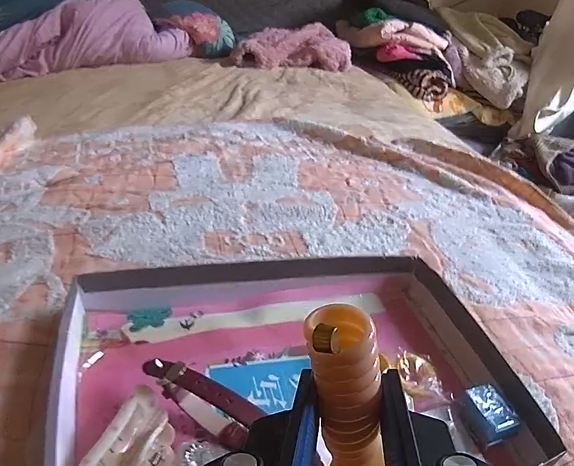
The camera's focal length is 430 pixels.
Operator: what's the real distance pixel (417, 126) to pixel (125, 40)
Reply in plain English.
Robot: In the real scene, pixel (417, 126) and pixel (125, 40) are separated by 95.5 cm, point to point.
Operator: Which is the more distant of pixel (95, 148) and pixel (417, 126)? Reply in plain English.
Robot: Between pixel (95, 148) and pixel (417, 126), the object deeper in the scene is pixel (417, 126).
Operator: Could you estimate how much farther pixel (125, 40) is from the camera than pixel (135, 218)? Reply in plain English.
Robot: How much farther pixel (125, 40) is than pixel (135, 218) from the camera: 77.3 cm.
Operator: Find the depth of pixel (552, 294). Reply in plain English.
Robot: Along the camera's viewing axis, pixel (552, 294) is 42.2 cm out.
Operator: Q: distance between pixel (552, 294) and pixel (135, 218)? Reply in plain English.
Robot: Going straight from pixel (552, 294) to pixel (135, 218) covers 47.8 cm.
